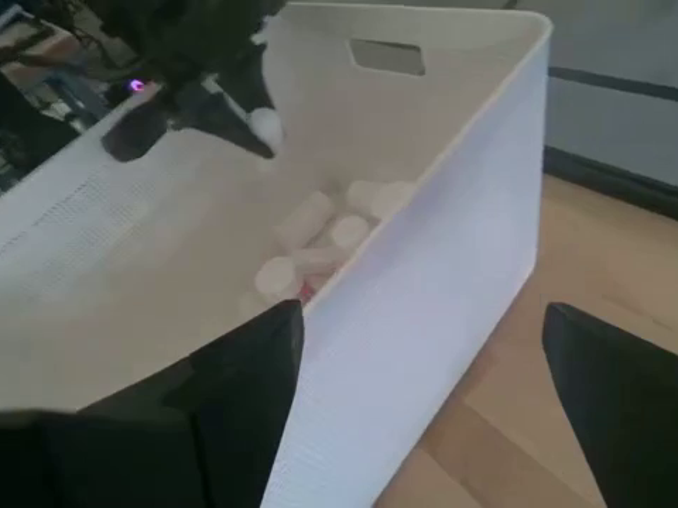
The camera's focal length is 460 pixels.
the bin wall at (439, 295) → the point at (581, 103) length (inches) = 69.3
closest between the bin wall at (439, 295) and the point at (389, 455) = bin wall at (439, 295)
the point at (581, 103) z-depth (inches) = 66.2
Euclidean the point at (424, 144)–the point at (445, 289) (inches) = 6.0
